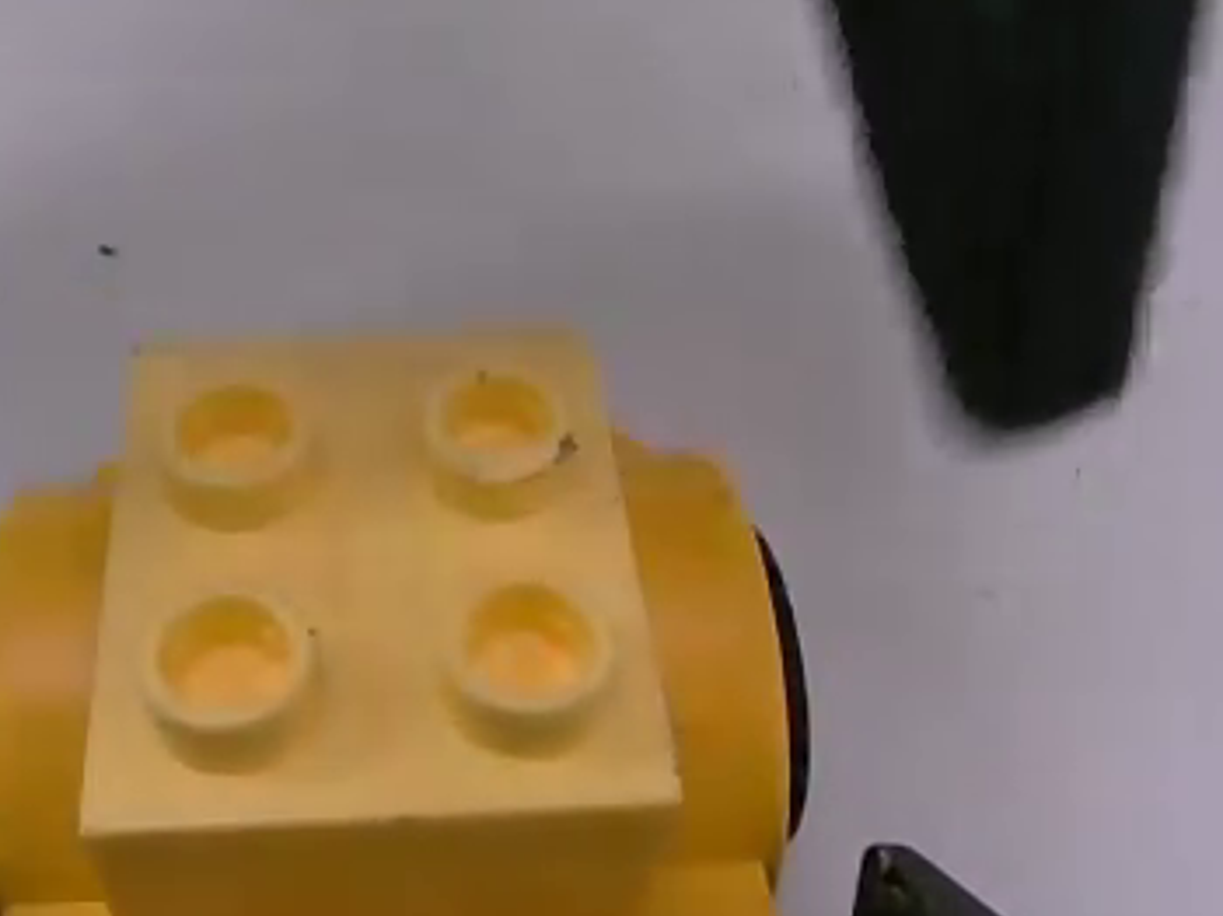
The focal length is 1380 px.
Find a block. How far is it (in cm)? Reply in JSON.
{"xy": [379, 725], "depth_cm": 7.5}
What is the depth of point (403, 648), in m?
0.078
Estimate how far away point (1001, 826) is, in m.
0.116
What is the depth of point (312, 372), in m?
0.092
